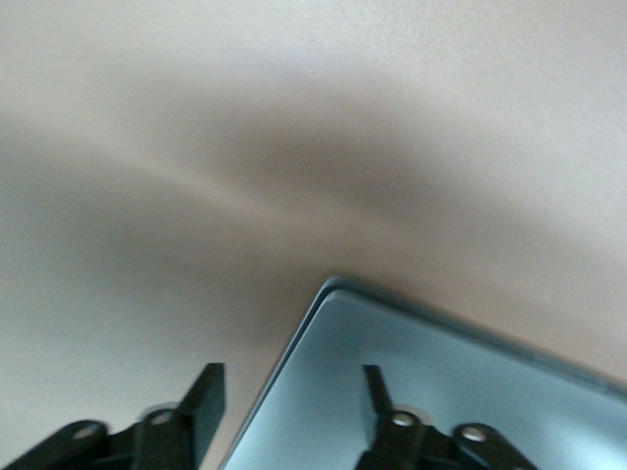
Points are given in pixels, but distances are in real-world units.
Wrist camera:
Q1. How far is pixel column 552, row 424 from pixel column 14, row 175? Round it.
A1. Roughly 33 cm.

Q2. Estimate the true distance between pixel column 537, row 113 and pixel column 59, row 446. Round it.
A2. About 20 cm, straight-line.

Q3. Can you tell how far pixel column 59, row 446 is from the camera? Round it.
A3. About 10 cm from the camera.

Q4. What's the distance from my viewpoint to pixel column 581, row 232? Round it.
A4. Around 18 cm.

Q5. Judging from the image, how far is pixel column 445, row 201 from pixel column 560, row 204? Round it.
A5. Roughly 5 cm in a straight line.

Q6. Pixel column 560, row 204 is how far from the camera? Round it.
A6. I'd estimate 18 cm.

